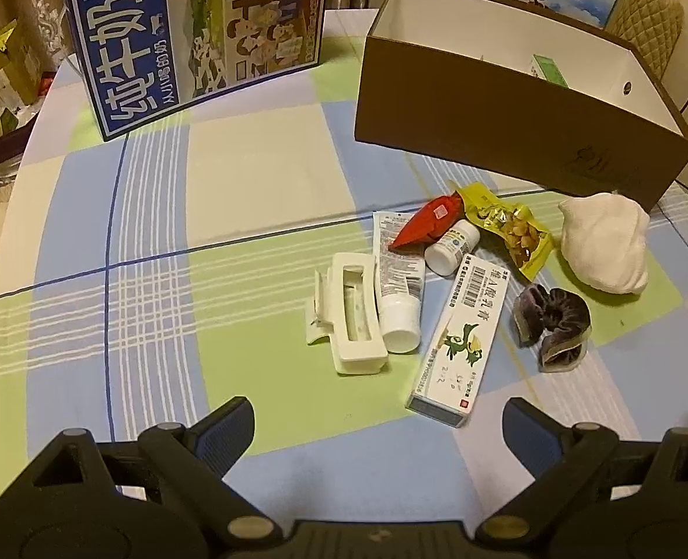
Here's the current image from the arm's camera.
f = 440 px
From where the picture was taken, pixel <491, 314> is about 293 millimeters away.
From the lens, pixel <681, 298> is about 346 millimeters away.
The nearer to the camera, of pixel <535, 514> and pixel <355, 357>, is pixel <535, 514>.
